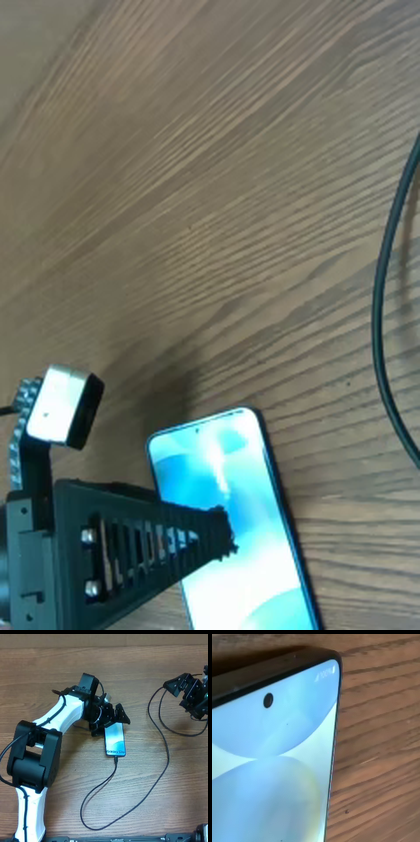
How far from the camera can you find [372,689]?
0.390ft

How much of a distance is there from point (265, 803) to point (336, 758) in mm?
47

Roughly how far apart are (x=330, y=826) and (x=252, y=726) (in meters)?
0.090

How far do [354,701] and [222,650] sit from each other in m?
0.055

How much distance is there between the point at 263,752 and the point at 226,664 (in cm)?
2.5

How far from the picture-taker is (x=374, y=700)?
0.123 m

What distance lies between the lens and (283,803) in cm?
9.2

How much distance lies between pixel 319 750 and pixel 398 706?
58 millimetres

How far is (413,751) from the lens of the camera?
165mm

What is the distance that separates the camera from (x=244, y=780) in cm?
7.6

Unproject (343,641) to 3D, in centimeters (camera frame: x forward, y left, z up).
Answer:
(9.9, -0.9, 3.2)

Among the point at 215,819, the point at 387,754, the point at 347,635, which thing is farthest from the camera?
the point at 387,754

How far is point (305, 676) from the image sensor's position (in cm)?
7.9

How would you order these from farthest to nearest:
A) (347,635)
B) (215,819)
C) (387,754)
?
(387,754) > (347,635) > (215,819)

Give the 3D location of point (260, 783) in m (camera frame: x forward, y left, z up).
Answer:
(0.081, 0.015, -0.012)

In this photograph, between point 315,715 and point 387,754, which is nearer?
point 315,715

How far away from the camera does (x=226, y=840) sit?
7.8 centimetres

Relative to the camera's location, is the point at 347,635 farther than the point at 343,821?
No

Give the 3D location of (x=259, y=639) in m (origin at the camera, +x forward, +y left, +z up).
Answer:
(0.082, 0.015, 0.026)

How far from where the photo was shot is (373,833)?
7.10 inches

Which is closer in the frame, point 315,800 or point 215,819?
point 215,819

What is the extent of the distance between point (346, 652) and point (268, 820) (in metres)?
0.062

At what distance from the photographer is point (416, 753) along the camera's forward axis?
0.169 metres
